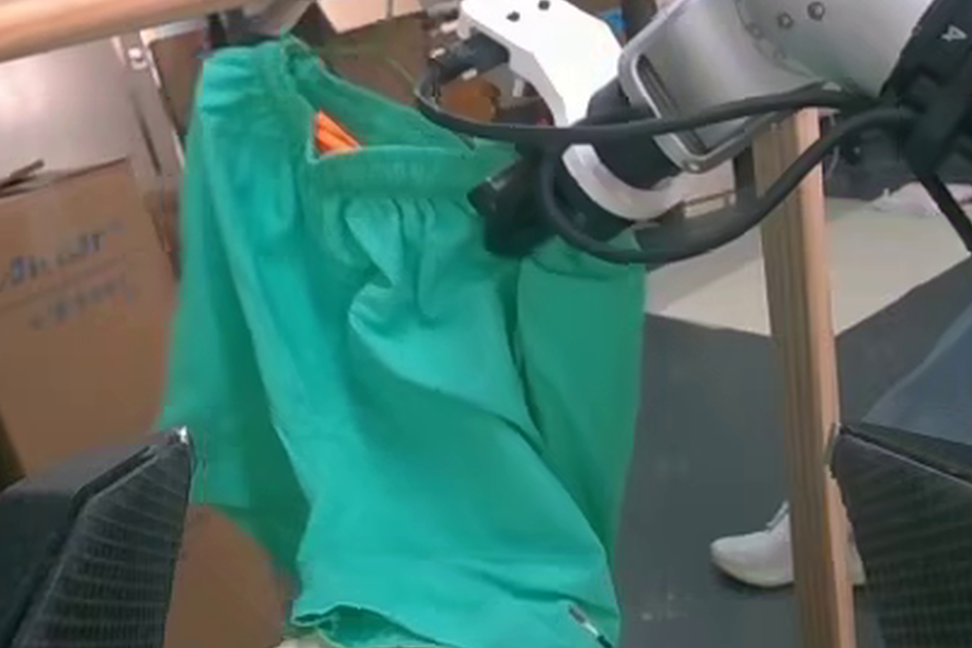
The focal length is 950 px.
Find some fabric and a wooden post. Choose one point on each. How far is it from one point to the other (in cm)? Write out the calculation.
Fabric: pixel (405, 402), depth: about 45.2 cm
Wooden post: pixel (791, 330), depth: about 61.0 cm
Gap across the image: about 24.8 cm
Depth gap = 61.0 - 45.2 = 15.8 cm
Total distance = sqrt(gap across the image^2 + depth gap^2) = sqrt(24.8^2 + 15.8^2) = 29.4 cm
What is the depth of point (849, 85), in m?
0.29
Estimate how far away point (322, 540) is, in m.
0.46
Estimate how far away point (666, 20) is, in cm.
33.0
